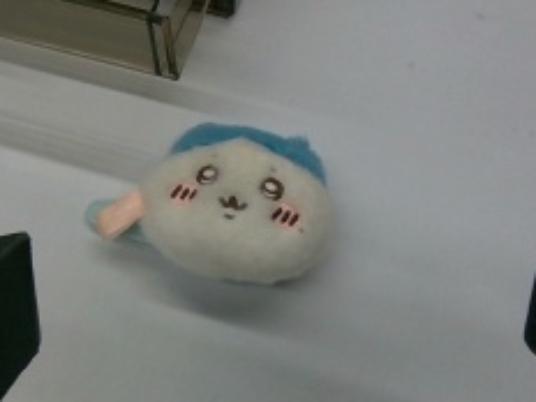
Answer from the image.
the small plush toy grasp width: 6.2 cm
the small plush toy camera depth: 15.2 cm
